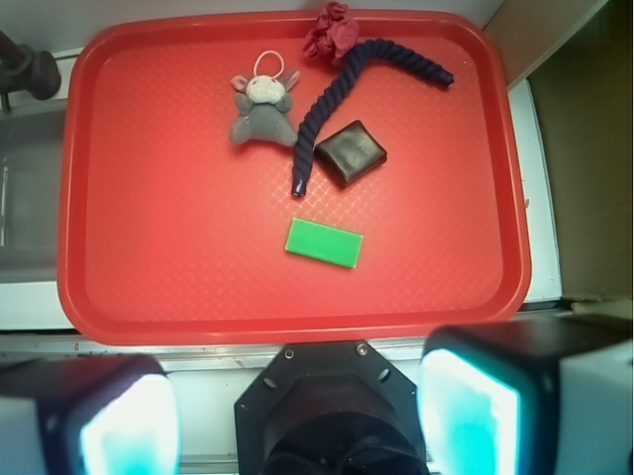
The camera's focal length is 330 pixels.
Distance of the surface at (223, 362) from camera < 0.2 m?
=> No.
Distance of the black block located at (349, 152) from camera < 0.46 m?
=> Yes.
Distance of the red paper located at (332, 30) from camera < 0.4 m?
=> Yes.
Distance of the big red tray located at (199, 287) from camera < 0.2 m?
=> No.
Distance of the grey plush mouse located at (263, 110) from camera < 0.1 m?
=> No.
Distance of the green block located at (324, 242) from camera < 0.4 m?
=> Yes.
